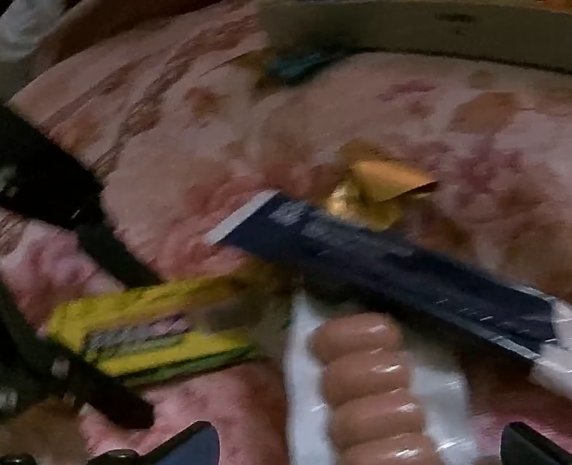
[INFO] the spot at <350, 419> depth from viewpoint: 0.14 meters
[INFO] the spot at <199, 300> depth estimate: 0.21 meters
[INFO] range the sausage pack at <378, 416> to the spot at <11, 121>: 0.20 meters
